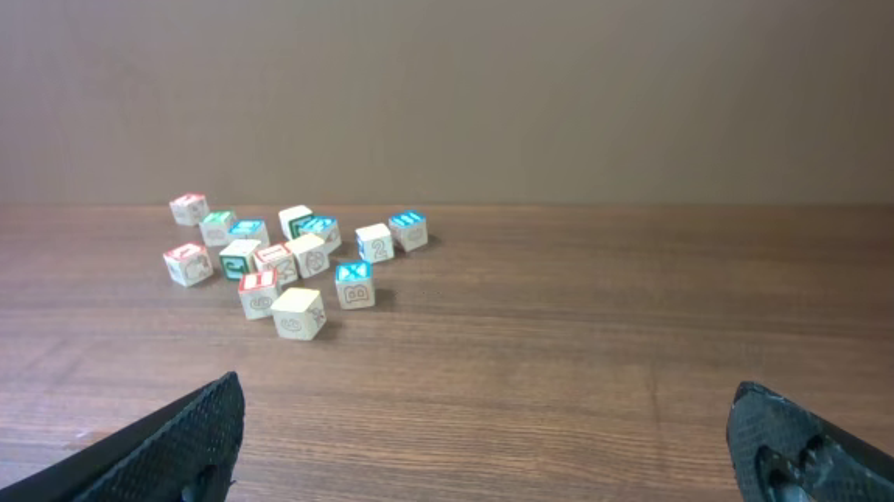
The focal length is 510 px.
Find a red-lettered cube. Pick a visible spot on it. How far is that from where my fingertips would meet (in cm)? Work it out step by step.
Where the fingertips would meet: at (485, 405), depth ≈ 9.5 cm
Red-lettered cube: at (258, 285), depth ≈ 43.6 cm
Forward = object depth − fingertip depth = 43.6 − 9.5 = 34.1 cm
Right of the fingertips ≈ -19.7 cm
Down from the fingertips ≈ 2.1 cm
Total distance = √(forward² + right² + down²) = √(34.1² + (-19.7)² + 2.1²) = 39.4 cm
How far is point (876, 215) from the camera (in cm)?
55.0
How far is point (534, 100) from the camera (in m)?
0.572
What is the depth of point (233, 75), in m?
0.600
